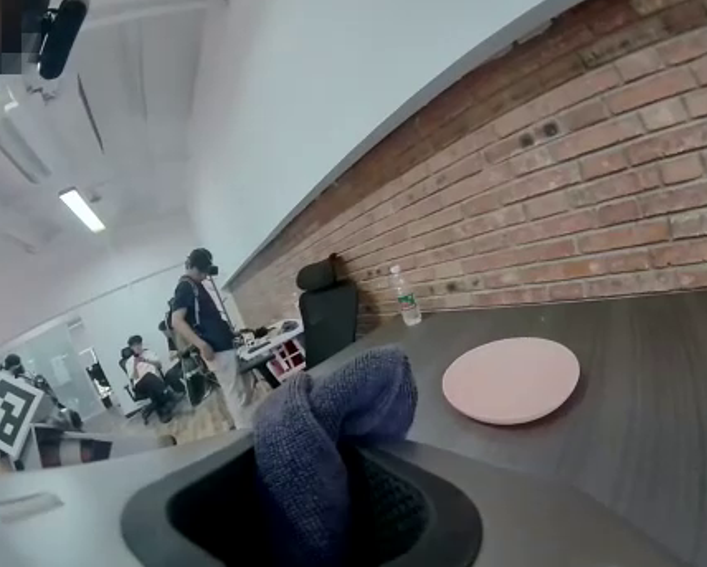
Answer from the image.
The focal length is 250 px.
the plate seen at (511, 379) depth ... 17.2 inches.
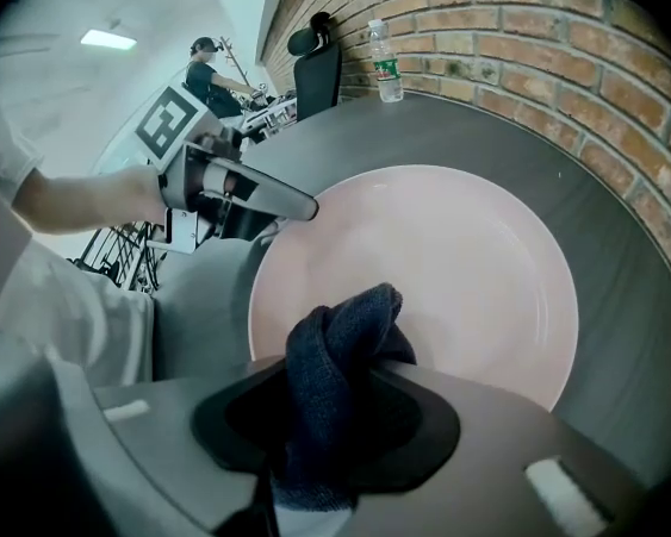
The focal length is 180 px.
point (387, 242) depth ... 6.6 inches.
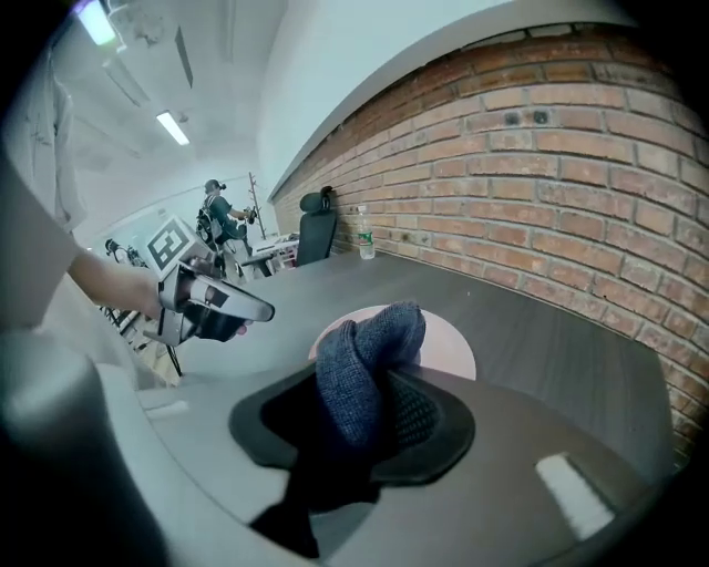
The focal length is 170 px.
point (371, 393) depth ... 2.7 inches.
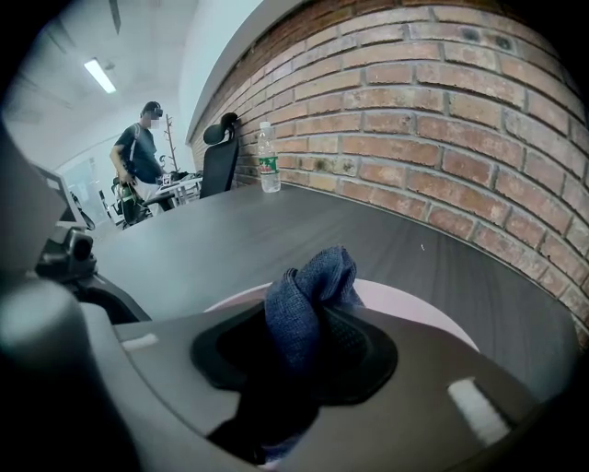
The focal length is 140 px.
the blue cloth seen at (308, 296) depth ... 3.1 inches.
